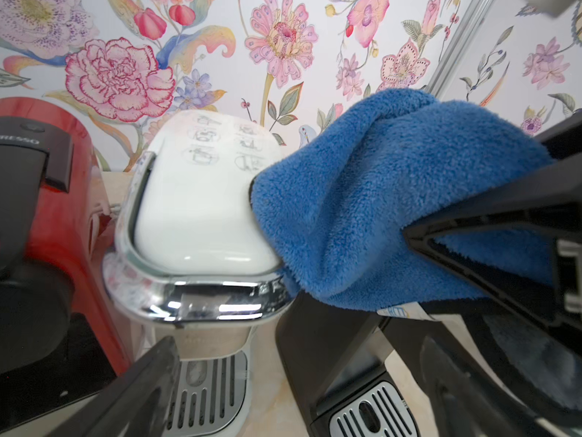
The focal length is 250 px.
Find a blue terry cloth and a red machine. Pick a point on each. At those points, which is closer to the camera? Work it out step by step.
Blue terry cloth: at (408, 154), depth ≈ 10.4 cm
Red machine: at (28, 190), depth ≈ 14.7 cm
Compare the depths: 10.4 < 14.7
Closer to the camera: blue terry cloth
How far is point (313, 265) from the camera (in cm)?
12.0
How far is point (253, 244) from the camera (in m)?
0.122
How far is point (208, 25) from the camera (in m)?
0.435
